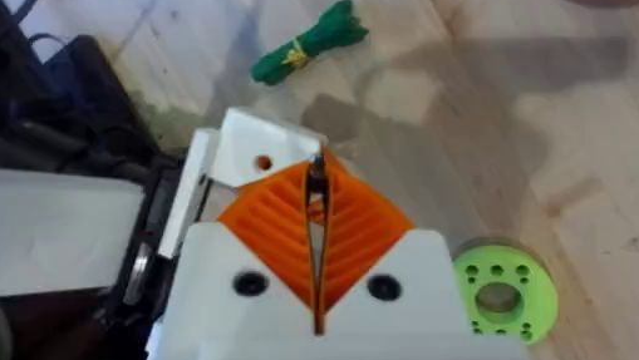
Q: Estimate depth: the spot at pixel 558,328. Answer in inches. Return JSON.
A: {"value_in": 15.6}
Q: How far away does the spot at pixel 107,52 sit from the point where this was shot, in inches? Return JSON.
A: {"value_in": 17.5}
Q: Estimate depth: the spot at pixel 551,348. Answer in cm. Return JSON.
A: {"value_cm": 40.2}
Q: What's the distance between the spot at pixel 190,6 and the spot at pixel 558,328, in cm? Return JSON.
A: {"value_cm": 42.8}
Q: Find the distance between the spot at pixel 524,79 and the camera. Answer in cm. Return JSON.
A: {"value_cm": 35.9}
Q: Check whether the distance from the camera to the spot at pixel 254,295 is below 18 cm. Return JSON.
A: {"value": true}
